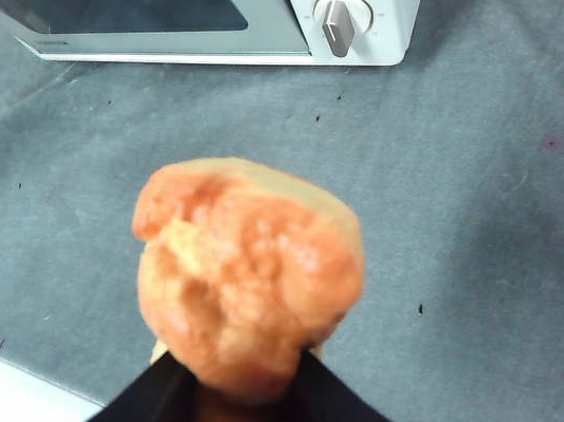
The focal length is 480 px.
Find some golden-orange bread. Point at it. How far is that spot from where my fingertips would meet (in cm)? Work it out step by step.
Where the fingertips would meet: at (237, 346), depth ≈ 12.3 cm
Golden-orange bread: at (252, 268), depth ≈ 9.0 cm
Forward = object depth - fingertip depth = 9.0 - 12.3 = -3.3 cm
Right of the fingertips ≈ 0.3 cm
Down from the fingertips ≈ -2.3 cm
Straight-line distance = sqrt(forward^2 + right^2 + down^2) = sqrt((-3.3)^2 + 0.3^2 + (-2.3)^2) = 4.0 cm
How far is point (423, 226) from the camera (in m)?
0.31
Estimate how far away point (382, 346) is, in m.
0.30
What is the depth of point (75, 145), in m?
0.47
